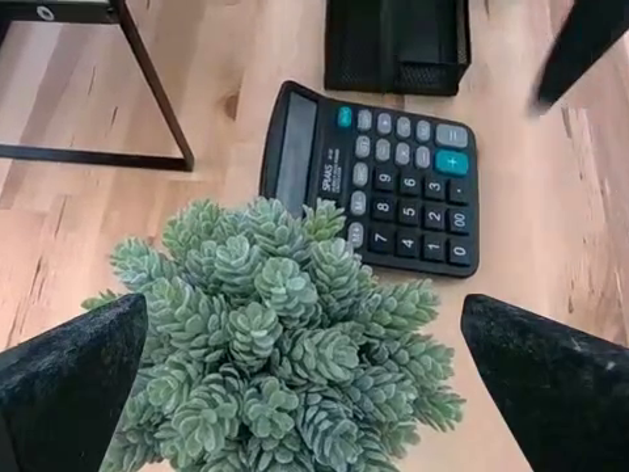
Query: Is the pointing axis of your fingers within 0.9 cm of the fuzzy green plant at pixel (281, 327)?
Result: no
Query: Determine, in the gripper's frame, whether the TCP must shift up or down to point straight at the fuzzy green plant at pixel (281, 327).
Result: down
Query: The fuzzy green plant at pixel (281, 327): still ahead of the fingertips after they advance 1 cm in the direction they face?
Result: yes
